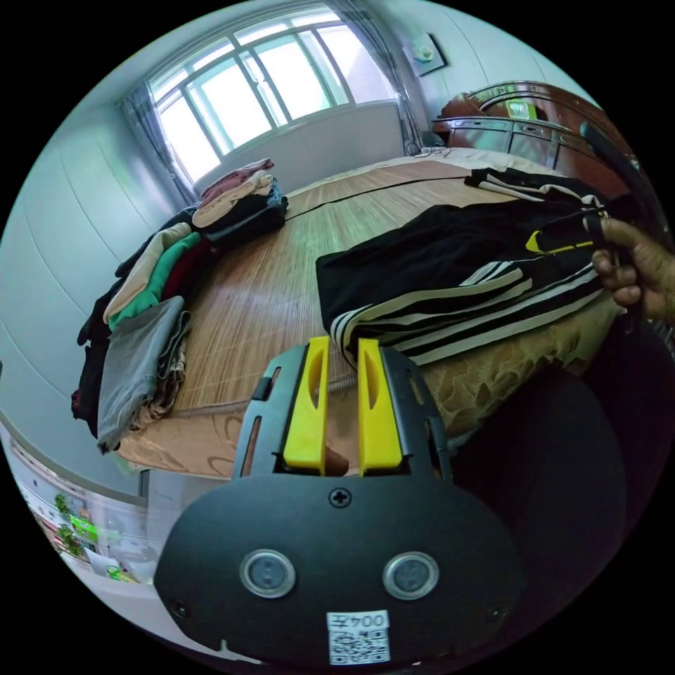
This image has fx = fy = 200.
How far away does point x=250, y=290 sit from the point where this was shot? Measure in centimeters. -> 36.3
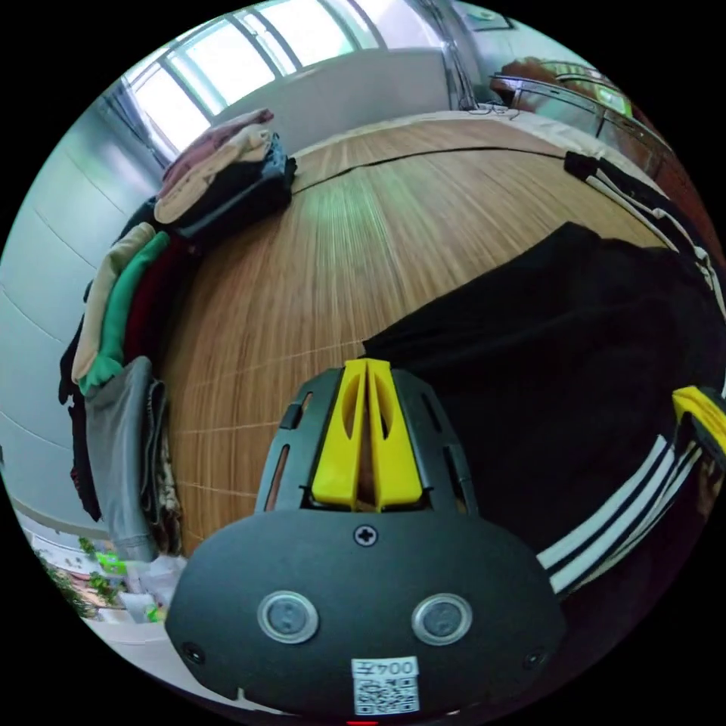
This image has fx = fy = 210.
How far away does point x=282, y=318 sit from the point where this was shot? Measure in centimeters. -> 21.9
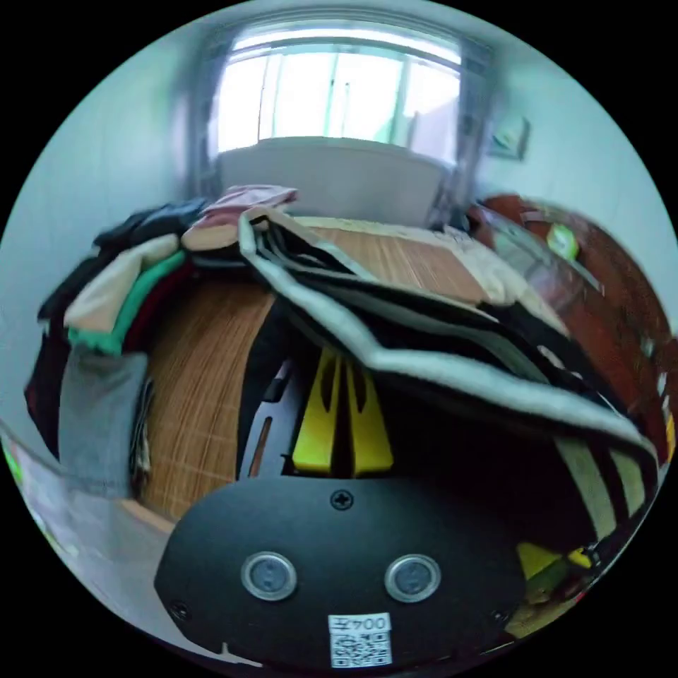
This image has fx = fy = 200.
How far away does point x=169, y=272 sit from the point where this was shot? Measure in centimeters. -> 39.2
